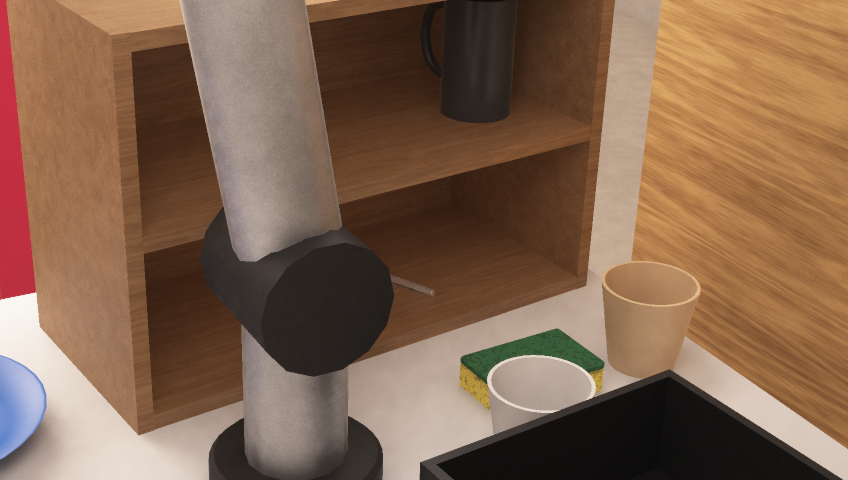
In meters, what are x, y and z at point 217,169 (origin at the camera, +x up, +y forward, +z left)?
(0.045, 0.846, 0.131)

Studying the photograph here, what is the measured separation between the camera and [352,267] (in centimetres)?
85.8

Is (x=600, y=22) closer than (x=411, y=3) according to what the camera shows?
No

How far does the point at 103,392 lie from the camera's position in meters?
1.079

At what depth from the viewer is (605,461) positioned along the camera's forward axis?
0.975m

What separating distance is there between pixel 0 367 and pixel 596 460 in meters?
0.485

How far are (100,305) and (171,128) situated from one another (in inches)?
7.88

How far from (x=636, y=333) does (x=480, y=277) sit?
20.2cm

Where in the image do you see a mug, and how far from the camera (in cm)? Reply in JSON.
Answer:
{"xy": [473, 57], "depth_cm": 117.9}

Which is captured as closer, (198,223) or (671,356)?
(198,223)

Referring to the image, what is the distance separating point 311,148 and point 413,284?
42.3 cm

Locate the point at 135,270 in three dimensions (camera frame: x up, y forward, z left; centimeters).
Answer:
(-2.2, 97.6, 21.2)

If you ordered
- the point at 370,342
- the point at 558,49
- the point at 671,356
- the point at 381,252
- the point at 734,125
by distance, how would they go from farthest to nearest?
the point at 734,125, the point at 381,252, the point at 558,49, the point at 671,356, the point at 370,342

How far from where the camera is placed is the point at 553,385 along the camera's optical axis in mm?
1018

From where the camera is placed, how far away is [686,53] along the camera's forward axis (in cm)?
147.0

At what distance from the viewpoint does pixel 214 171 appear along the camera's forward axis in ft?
3.555

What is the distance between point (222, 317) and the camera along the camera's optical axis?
1179 millimetres

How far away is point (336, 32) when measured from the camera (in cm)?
125.0
